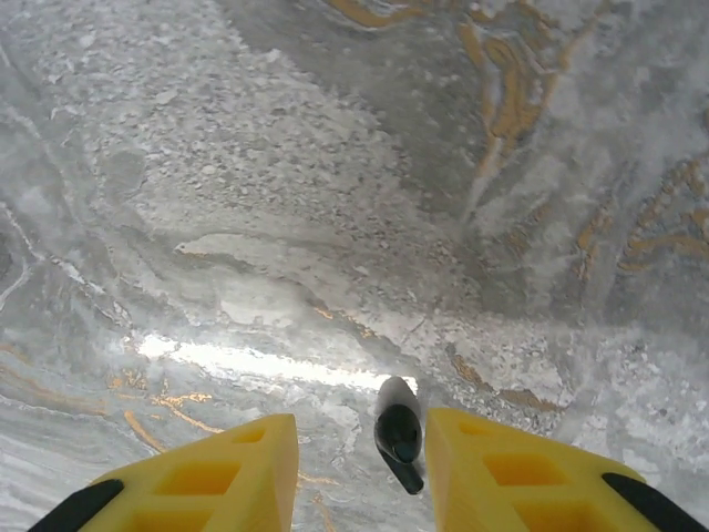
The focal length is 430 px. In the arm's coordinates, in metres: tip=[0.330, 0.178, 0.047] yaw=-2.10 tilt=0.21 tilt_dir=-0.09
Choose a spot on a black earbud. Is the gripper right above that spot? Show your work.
Black earbud: pixel (399, 431)
Where the gripper would land: (370, 359)
Error right in the picture ≈ 0.009 m
Error up in the picture ≈ -0.018 m
Picture right, in the arm's axes = (cos(yaw), sin(yaw)) = (cos(-2.10), sin(-2.10)) = (-0.505, -0.863)
Picture up, in the arm's axes = (-sin(yaw), cos(yaw)) = (0.863, -0.505)
Move = error right × picture right + error up × picture up = 0.009 × (-0.505, -0.863) + (-0.018) × (0.863, -0.505) = (-0.020, 0.001) m
Goal = tip + move = (0.330, 0.178) + (-0.020, 0.001) = (0.310, 0.179) m
Length of the move = √((-0.020)² + 0.001²) = 0.02002 m
Lined up (within 0.02 m)? 0.02002 ≥ 0.02, so no
